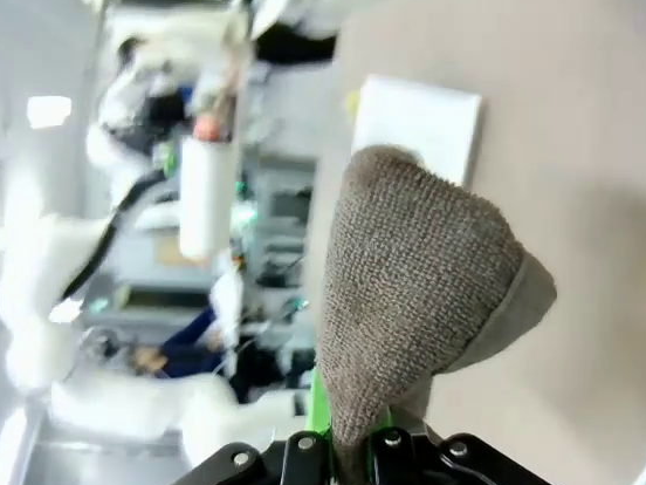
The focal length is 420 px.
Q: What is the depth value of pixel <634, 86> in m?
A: 0.222
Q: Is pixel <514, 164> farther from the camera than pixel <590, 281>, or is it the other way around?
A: pixel <514, 164>
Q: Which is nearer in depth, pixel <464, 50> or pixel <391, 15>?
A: pixel <464, 50>
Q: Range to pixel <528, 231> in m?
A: 0.325
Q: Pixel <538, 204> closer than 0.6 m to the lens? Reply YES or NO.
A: YES
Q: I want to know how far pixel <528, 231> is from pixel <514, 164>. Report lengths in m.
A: 0.061
